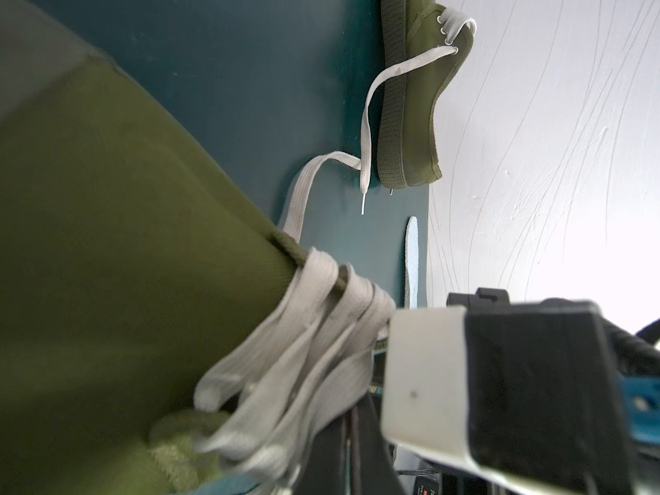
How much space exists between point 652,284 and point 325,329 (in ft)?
2.385

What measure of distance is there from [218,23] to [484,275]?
26.68 inches

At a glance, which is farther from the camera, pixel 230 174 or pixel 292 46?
pixel 292 46

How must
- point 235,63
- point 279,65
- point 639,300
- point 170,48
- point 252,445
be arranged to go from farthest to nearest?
point 639,300, point 279,65, point 235,63, point 170,48, point 252,445

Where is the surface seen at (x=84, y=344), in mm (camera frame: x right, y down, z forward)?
(-77, 28, 93)

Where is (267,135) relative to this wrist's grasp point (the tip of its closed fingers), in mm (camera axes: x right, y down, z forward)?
(-42, -110, 67)

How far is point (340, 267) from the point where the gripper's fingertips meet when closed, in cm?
4.1

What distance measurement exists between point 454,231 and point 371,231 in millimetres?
421

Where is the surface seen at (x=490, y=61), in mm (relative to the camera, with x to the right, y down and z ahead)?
(333, -360, 544)

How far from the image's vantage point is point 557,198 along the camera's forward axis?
534 millimetres

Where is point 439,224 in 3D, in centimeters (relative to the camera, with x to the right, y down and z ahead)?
(27.0, -5.3, 66.6)

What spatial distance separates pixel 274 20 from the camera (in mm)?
159

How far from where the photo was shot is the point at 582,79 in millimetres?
477

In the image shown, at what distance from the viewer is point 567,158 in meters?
0.511

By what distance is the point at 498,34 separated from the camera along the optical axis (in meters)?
0.527

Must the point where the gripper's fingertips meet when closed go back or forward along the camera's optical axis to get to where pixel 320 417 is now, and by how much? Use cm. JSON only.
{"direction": "back", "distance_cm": 2.1}

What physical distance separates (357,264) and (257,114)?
174 millimetres

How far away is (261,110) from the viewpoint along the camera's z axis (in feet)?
0.514

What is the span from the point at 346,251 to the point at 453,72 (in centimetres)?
20.2

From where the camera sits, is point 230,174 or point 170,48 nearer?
point 170,48

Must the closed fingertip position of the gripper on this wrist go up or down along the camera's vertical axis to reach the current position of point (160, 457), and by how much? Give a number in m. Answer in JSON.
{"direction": "down", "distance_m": 0.026}

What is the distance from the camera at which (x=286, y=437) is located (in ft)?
0.257

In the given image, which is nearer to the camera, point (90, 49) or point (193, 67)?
point (90, 49)

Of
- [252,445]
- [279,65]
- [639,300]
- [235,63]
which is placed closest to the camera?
[252,445]

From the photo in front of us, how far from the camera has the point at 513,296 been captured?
0.613 meters

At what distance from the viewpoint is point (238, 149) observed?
146 millimetres

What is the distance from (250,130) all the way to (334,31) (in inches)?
5.02
